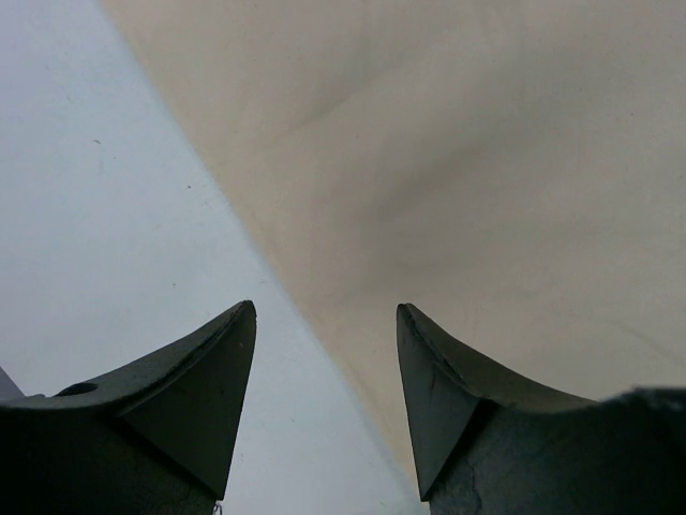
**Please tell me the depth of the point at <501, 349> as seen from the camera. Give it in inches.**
11.7 inches

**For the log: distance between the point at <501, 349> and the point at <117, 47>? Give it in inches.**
12.6 inches

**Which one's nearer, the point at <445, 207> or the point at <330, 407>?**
the point at <445, 207>

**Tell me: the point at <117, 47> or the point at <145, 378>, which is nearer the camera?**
the point at <145, 378>

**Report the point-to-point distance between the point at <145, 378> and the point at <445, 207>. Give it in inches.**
8.8 inches

